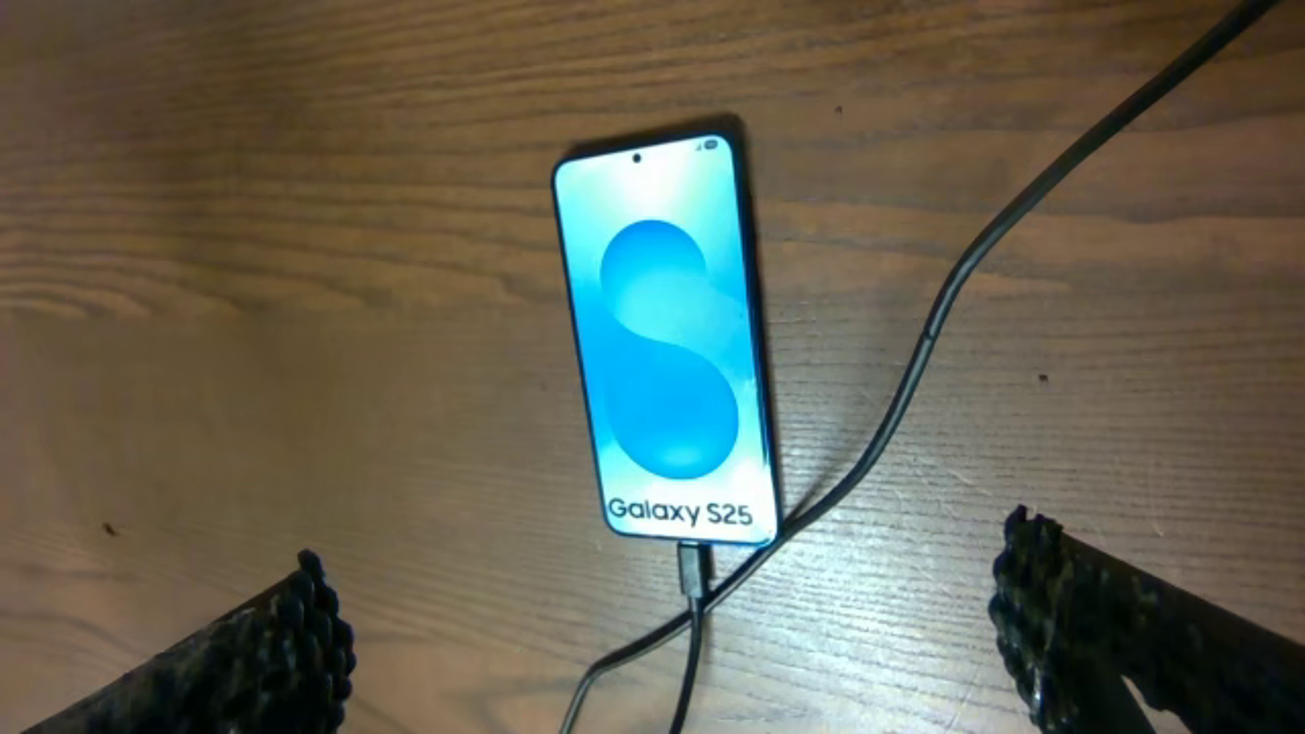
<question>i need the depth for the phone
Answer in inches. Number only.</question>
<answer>9.5</answer>
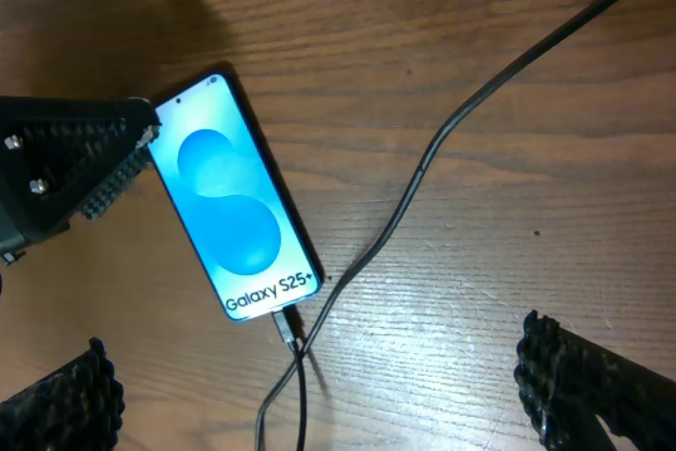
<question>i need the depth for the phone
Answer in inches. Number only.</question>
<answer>10.5</answer>
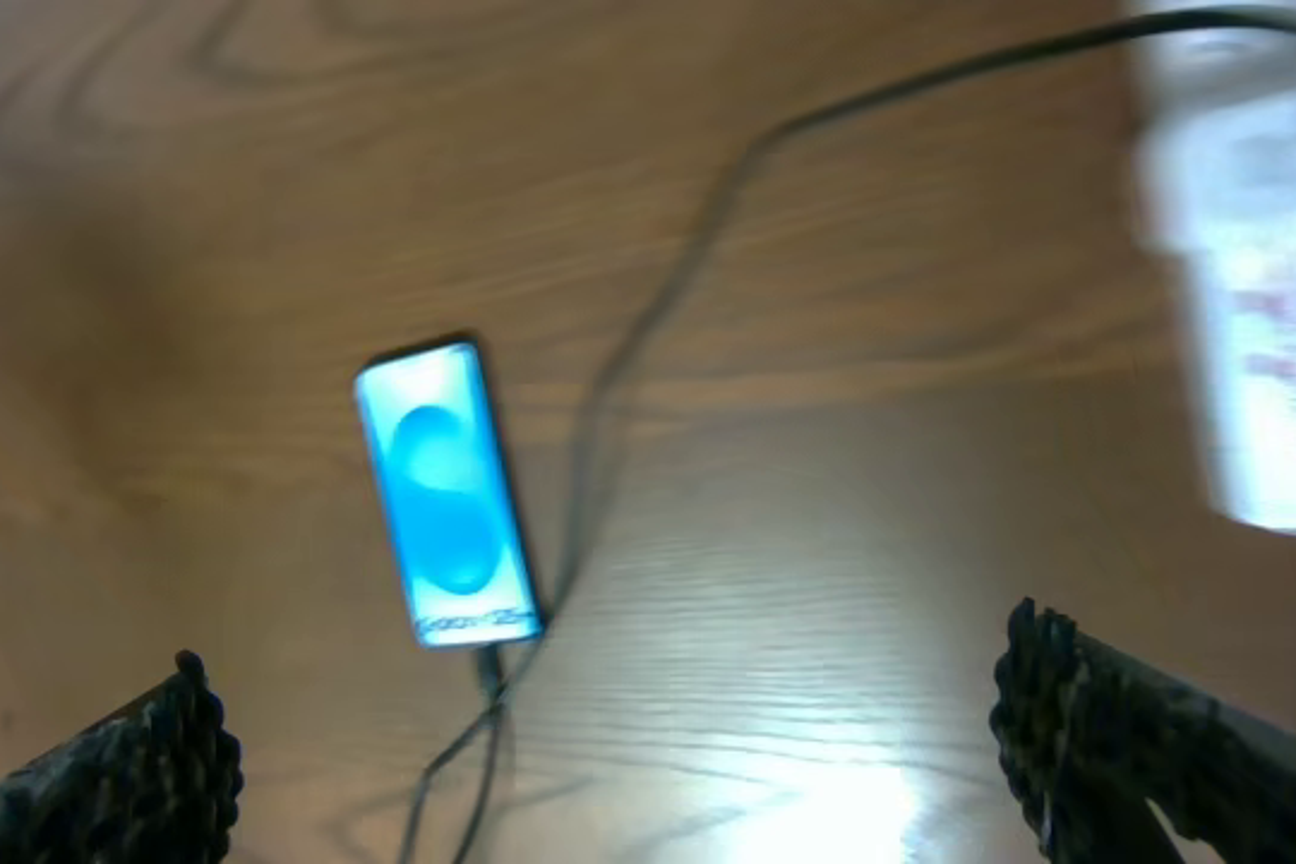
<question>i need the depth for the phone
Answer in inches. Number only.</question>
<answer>16.1</answer>
